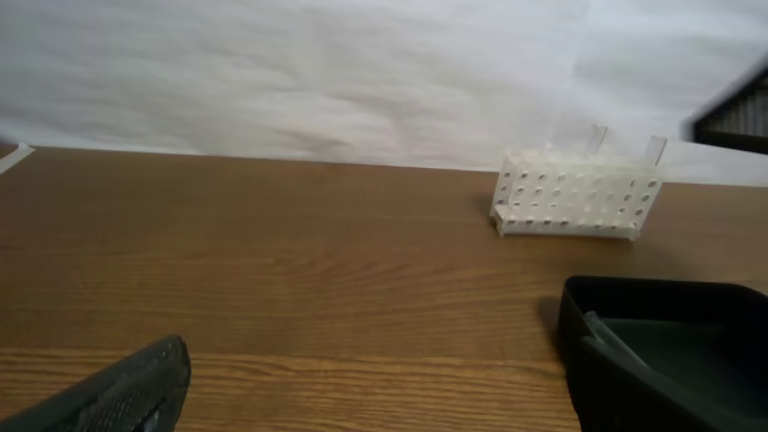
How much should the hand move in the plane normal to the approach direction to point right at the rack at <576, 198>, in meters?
right by 0.23 m, down by 0.11 m
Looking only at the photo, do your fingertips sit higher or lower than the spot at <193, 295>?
lower
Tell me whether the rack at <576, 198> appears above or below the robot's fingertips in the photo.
above
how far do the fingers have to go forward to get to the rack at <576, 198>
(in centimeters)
36 cm
